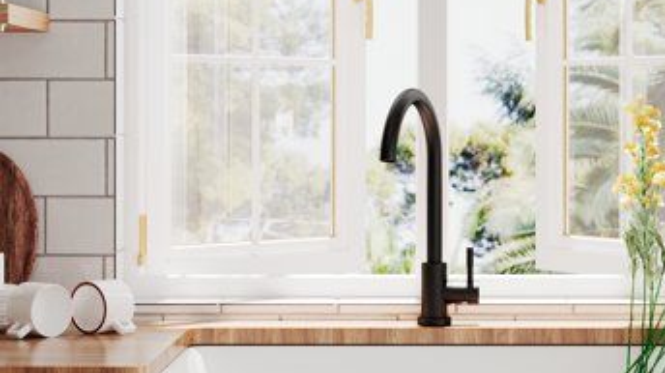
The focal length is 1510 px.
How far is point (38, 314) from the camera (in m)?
2.404
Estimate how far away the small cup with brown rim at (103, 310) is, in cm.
248.2
